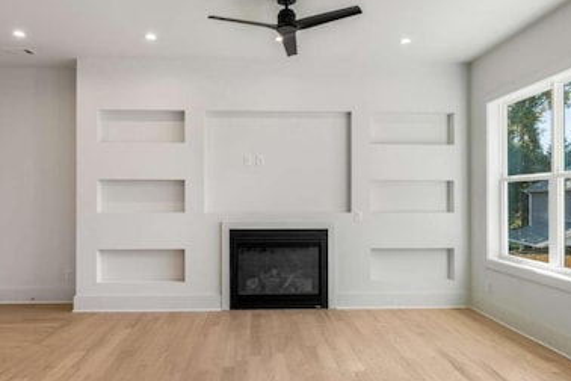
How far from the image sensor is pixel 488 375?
3.08m

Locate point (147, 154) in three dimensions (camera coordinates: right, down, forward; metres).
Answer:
(-1.58, -0.40, 4.90)

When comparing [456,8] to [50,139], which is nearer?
[456,8]

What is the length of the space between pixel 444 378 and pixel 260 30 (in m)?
3.31

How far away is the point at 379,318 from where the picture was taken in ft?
15.1

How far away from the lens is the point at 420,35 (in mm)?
4261

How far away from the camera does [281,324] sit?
4358 mm

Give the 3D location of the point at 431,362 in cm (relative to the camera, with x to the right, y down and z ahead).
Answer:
(112, 133, 334)

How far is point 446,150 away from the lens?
16.8 ft

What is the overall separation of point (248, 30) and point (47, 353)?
10.9 ft

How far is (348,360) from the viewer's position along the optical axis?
11.0ft

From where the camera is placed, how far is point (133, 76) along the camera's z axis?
490 cm

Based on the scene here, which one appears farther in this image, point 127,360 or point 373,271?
point 373,271

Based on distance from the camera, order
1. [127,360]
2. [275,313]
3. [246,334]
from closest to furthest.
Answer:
[127,360], [246,334], [275,313]

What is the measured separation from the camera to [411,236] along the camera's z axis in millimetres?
5078

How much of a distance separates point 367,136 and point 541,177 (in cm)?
183

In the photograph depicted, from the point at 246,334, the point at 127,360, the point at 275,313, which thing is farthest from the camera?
the point at 275,313

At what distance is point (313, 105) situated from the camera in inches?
199

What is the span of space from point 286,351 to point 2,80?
465cm

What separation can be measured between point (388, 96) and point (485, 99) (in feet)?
3.39

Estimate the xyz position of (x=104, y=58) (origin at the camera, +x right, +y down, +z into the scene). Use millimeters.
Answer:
(-2051, -1497, 4878)

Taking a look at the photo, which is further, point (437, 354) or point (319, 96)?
point (319, 96)

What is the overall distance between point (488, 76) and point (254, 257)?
3254mm
